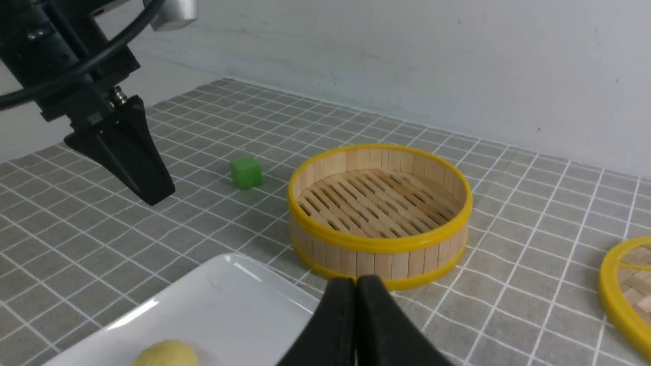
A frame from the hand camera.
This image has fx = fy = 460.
For a 30mm opening, is the small green cube narrow enough? Write 1 for yes and 0 for no. 0
